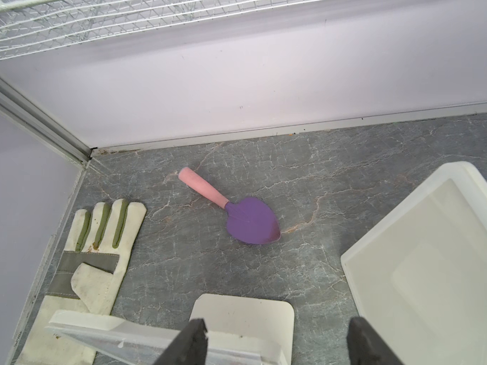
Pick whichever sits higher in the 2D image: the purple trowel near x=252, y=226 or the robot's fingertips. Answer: The purple trowel near x=252, y=226
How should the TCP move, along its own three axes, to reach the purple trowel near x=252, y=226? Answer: Left by 2.9 cm, down by 12.8 cm and forward by 26.6 cm
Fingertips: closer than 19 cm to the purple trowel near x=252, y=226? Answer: No
